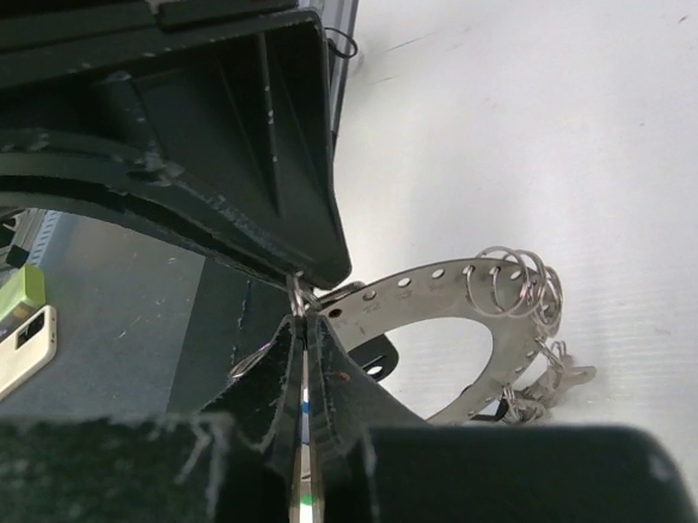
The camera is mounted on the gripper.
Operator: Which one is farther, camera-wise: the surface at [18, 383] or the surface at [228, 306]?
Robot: The surface at [18, 383]
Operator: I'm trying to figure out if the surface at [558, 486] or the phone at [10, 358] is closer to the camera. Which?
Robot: The surface at [558, 486]
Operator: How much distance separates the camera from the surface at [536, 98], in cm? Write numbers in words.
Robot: Forty centimetres
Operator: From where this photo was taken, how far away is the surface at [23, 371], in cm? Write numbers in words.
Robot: Fifty-five centimetres
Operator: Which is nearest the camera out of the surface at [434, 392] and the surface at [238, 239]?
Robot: The surface at [238, 239]
